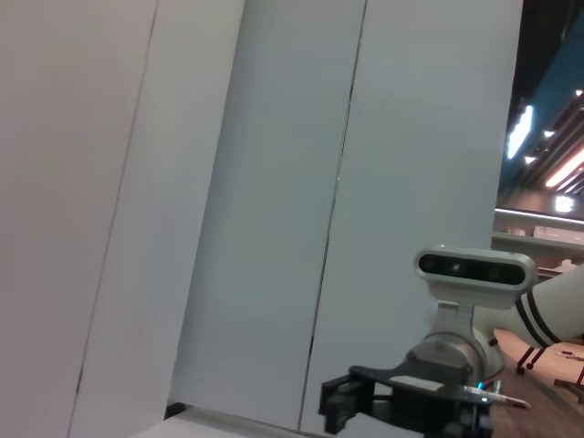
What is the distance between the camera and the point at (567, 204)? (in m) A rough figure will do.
Around 5.85 m.
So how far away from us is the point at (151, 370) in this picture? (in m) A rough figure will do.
Around 1.10 m.
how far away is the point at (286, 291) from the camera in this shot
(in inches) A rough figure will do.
Around 46 in.
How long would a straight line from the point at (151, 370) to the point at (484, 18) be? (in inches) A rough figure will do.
Around 37 in.
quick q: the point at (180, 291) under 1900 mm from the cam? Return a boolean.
True
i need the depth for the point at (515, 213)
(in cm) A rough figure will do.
Around 578 cm.
